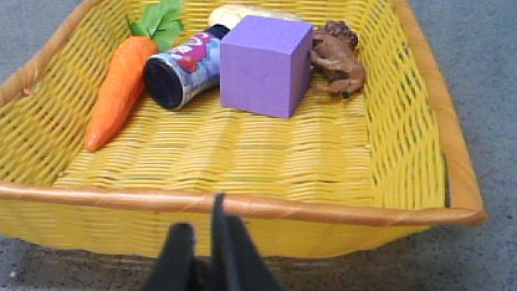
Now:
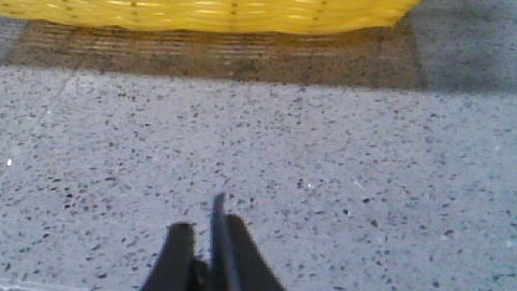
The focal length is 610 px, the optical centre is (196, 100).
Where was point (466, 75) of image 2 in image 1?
[441, 289]
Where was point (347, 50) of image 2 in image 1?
[339, 259]
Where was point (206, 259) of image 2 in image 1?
on the gripper
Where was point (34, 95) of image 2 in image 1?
out of view
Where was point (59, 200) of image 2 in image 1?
out of view
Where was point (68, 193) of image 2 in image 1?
out of view
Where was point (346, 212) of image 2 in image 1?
out of view
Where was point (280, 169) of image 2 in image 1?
out of view
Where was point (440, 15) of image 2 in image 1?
hidden
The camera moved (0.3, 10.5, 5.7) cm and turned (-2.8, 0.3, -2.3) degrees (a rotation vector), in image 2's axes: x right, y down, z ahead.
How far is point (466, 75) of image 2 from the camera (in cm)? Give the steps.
In image 1: (441, 289)
Lens distortion: small
Without the rotation = (441, 289) rotated by (2.8, -0.3, 2.3) degrees = (427, 266)
Disparity in y = 266 - 75 = 191 px
Pixels from centre = 266 - 100 = 166 px
Depth = (focal length · move down - pixels from centre · move ahead) / disparity = (610 · 10.5 - 166 · 5.7) / 191 = (6405 - 946.2) / 191 = 5458.8 / 191 = 28.6 cm
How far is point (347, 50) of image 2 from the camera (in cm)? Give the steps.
In image 1: (339, 259)
Lens distortion: small
Without the rotation = (339, 259) rotated by (2.8, -0.3, 2.3) degrees = (328, 233)
Disparity in y = 233 - 50 = 183 px
Pixels from centre = 233 - 100 = 133 px
Depth = (focal length · move down - pixels from centre · move ahead) / disparity = (610 · 10.5 - 133 · 5.7) / 183 = (6405 - 758.1) / 183 = 5646.9 / 183 = 30.9 cm
